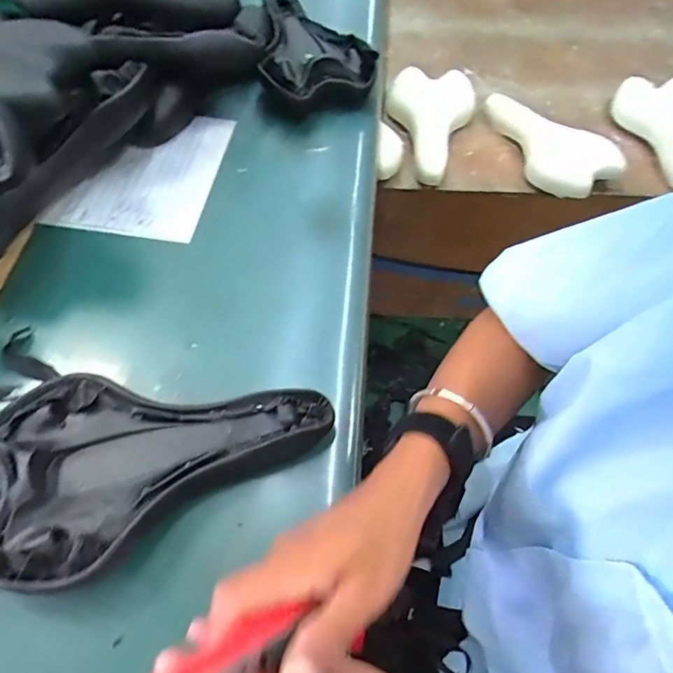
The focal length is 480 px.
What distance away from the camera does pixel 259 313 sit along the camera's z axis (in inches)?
22.81

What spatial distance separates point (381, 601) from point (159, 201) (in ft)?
1.554

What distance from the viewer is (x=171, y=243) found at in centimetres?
52.6

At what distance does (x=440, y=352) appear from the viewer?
135.4cm

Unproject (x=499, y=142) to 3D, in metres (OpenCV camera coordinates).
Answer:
(0.302, -0.359, 0.892)

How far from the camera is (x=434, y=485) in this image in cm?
29.3

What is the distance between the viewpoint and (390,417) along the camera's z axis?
120.9 centimetres

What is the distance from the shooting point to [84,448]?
0.367 m

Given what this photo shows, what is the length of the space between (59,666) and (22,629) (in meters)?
0.039

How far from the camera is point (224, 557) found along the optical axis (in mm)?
378

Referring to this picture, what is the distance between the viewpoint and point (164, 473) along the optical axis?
1.189 ft

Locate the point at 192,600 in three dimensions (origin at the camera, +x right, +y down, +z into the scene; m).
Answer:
(-0.107, 0.197, 0.360)

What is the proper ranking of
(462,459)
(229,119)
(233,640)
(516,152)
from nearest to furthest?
(233,640) → (462,459) → (229,119) → (516,152)

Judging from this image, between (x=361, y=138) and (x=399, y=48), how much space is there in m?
0.570

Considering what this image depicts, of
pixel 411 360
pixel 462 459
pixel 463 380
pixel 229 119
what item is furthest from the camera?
pixel 411 360

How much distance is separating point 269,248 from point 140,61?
268mm

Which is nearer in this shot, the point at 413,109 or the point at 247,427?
the point at 247,427

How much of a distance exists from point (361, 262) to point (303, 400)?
0.592 ft

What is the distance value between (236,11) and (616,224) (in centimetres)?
50.6

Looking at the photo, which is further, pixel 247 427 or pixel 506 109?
pixel 506 109

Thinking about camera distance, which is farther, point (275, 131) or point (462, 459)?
point (275, 131)

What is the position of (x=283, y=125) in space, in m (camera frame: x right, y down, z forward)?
(-0.071, -0.283, 0.647)

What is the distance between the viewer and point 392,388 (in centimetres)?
125.7
